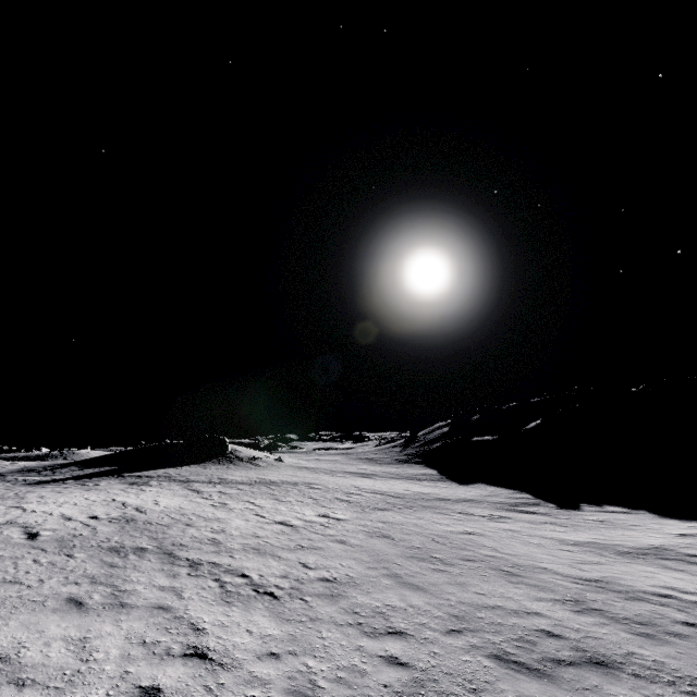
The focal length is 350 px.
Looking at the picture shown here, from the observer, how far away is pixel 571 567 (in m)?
13.1

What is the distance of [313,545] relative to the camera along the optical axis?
1370cm

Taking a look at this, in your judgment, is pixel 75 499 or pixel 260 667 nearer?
pixel 260 667

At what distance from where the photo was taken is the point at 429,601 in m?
9.43

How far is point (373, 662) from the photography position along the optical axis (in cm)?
661

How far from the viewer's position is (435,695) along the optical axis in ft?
19.2

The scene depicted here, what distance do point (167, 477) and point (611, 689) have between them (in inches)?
1319

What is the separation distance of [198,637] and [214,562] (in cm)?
456

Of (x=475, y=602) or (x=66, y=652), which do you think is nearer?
(x=66, y=652)

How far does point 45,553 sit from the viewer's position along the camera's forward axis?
10.6 metres

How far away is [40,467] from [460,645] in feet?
183

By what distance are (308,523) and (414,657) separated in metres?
11.2

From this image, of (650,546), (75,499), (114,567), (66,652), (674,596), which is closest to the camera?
(66,652)

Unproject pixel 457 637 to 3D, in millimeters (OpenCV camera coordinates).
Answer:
(2424, 6404, 7719)

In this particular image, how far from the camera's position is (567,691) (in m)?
6.21

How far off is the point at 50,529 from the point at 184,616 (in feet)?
32.5

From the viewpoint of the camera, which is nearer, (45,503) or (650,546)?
(650,546)

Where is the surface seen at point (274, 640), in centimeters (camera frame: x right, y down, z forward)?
(-147, 586, 699)

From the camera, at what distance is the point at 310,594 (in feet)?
30.6

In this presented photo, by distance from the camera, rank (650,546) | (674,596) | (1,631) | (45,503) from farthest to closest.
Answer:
(45,503) → (650,546) → (674,596) → (1,631)

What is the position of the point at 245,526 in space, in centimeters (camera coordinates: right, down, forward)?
(-467, 809, 1583)

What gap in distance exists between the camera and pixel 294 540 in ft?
46.3

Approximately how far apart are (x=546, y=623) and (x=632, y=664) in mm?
1798
